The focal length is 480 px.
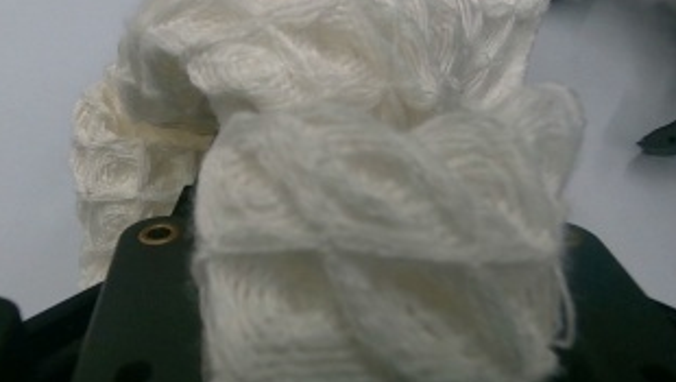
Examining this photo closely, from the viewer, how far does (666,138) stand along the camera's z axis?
20.4cm

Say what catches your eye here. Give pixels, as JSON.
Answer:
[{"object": "soft cable-knit white cloth", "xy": [363, 191]}]

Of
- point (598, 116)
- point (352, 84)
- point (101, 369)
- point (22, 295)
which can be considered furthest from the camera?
point (598, 116)

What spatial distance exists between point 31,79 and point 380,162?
22.7 centimetres

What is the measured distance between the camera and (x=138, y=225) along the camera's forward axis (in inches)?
3.30

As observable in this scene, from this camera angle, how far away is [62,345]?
0.227ft

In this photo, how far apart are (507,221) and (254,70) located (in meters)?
0.043

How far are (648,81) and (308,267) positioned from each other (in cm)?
24.3

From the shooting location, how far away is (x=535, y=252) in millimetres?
63

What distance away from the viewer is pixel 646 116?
23.0 cm

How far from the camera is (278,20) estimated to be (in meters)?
0.076

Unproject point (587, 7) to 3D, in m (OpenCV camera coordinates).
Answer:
(0.131, -0.097, 0.254)

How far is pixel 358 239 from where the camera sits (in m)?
0.060

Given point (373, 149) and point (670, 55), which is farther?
point (670, 55)

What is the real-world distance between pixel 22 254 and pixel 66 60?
3.91 inches

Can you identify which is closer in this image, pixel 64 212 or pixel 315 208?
pixel 315 208

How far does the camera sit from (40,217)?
0.634 ft

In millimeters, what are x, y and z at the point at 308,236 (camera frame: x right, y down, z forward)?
(-4, 6, 60)
